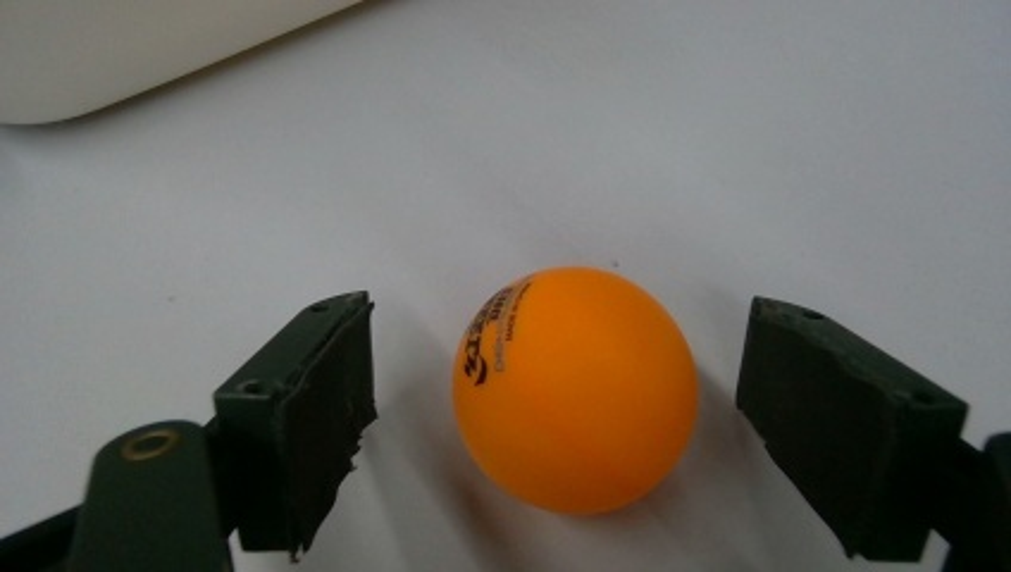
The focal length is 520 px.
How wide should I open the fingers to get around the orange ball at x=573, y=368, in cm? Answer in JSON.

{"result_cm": 3.7}

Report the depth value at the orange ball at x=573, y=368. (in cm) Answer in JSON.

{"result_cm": 7.2}

